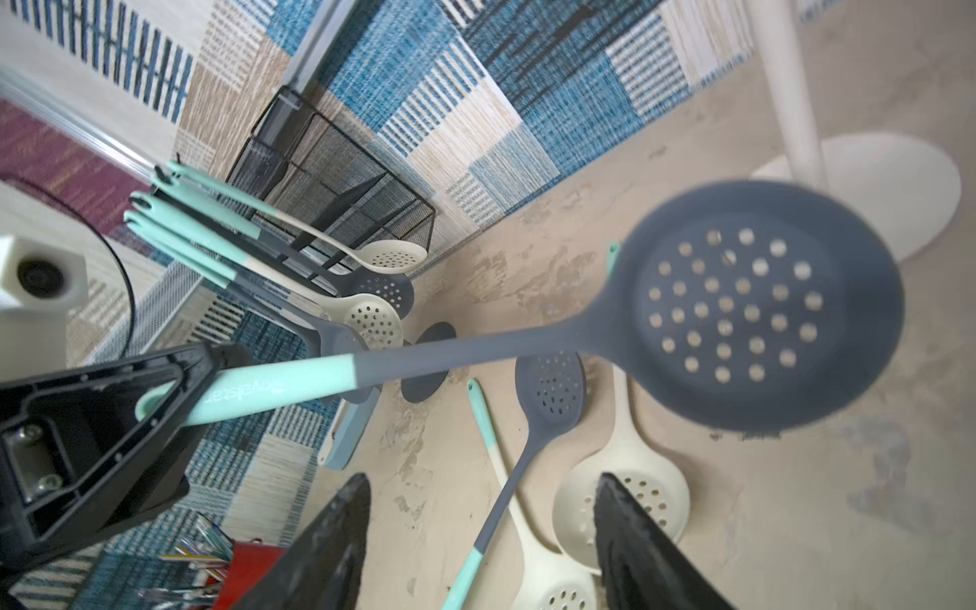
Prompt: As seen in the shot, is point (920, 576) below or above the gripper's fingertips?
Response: below

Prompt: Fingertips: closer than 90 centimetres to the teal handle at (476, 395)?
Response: yes

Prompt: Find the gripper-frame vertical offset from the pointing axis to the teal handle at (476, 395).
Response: 21.9 centimetres down

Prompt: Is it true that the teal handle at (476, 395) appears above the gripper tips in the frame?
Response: yes

